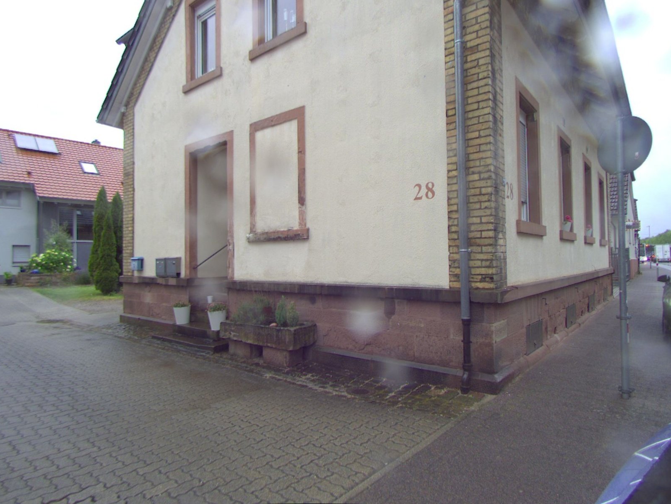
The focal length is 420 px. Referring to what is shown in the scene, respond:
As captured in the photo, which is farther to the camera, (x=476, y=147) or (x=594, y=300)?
(x=594, y=300)

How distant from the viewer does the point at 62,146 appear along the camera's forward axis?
94.6 feet

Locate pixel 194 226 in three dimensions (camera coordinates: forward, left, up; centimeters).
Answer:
(867, 299, 52)

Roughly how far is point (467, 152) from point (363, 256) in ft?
6.24

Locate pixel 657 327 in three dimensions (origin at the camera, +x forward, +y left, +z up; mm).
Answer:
(8527, -6299, -1424)

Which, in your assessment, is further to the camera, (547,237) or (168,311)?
(168,311)

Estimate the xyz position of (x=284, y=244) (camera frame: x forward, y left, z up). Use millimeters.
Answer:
(6883, 854, 115)

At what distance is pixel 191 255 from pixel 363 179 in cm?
448

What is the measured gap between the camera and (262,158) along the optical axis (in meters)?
7.24

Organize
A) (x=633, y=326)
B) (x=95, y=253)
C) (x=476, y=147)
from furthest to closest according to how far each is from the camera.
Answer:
(x=95, y=253) > (x=633, y=326) > (x=476, y=147)

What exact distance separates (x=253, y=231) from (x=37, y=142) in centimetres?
2864

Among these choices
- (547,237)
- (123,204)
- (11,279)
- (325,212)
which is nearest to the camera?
(325,212)

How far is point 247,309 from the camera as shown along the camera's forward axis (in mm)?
6583

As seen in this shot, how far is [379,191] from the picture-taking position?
5763 millimetres

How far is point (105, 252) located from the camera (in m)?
16.6

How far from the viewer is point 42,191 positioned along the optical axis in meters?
23.6

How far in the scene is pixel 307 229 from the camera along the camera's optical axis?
21.2 feet

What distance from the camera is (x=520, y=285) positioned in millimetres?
5313

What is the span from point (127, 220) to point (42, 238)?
59.6ft

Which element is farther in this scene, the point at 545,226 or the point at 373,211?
the point at 545,226

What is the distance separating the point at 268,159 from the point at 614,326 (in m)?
7.47

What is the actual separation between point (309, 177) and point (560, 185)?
4.69 meters

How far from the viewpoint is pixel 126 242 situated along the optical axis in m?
10.3
